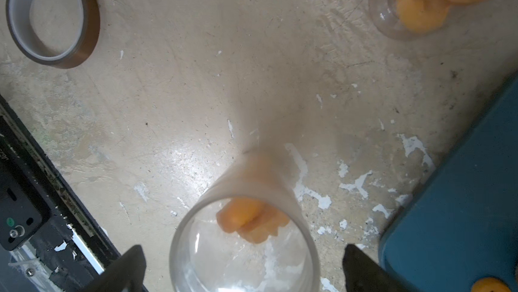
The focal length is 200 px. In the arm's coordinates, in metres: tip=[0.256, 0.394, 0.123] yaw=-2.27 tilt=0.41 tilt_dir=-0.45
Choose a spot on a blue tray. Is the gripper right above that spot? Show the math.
Blue tray: at (469, 181)
Where the gripper would land: (254, 188)
Error right in the image ≈ 0.189 m
Error up in the image ≈ 0.015 m
Image right, in the arm's axes = (cos(yaw), sin(yaw)) = (cos(-2.27), sin(-2.27)) = (-0.644, -0.765)
Image up, in the arm's axes = (-sin(yaw), cos(yaw)) = (0.765, -0.644)
Move = error right × image right + error up × image up = 0.189 × (-0.644, -0.765) + 0.015 × (0.765, -0.644) = (-0.110, -0.154) m
Target = tip + move = (0.256, 0.394) + (-0.110, -0.154) = (0.146, 0.240) m
Distance to move = √((-0.110)² + (-0.154)²) = 0.189 m
Lined up (within 0.02 m)? 0.189 ≥ 0.02, so no
